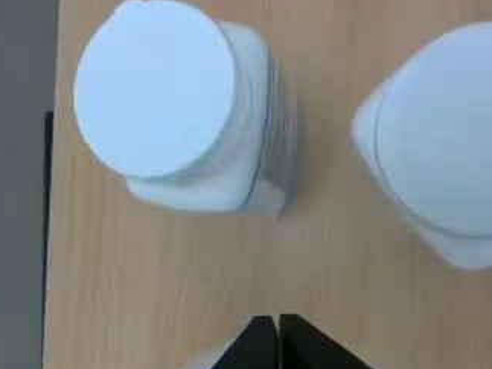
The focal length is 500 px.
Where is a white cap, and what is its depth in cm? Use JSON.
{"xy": [157, 69], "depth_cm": 10.3}
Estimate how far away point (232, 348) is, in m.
0.087
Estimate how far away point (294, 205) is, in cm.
17.9
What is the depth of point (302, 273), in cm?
17.9
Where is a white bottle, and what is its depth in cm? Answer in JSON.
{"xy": [185, 107], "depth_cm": 10.2}
